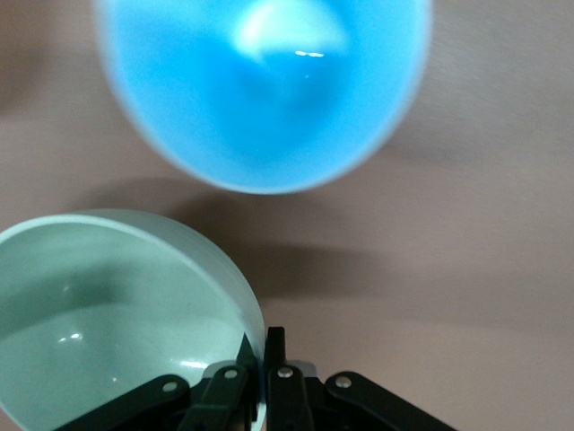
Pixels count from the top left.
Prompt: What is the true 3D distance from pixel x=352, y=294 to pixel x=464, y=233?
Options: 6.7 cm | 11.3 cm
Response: 6.7 cm

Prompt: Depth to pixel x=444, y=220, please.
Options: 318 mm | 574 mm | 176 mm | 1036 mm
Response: 176 mm

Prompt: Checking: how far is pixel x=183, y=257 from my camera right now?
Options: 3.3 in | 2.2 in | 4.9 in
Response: 4.9 in

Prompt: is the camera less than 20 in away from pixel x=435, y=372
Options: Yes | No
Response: Yes

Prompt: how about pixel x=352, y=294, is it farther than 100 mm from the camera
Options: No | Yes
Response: Yes

